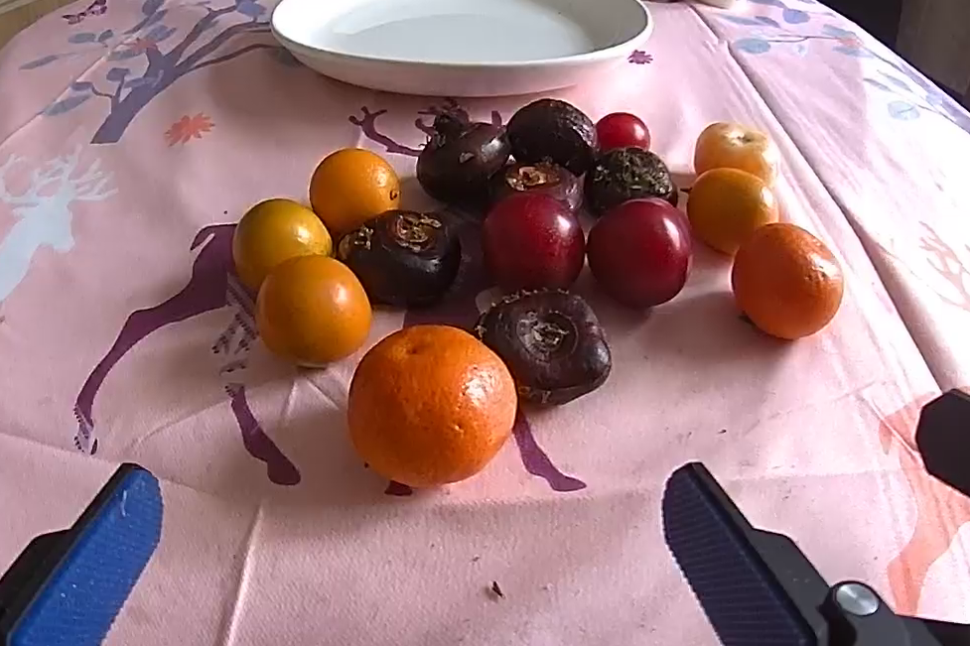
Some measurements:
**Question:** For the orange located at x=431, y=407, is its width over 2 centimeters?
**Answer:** Yes.

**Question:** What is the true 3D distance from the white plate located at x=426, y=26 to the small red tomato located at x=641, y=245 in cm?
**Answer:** About 29.2 centimeters.

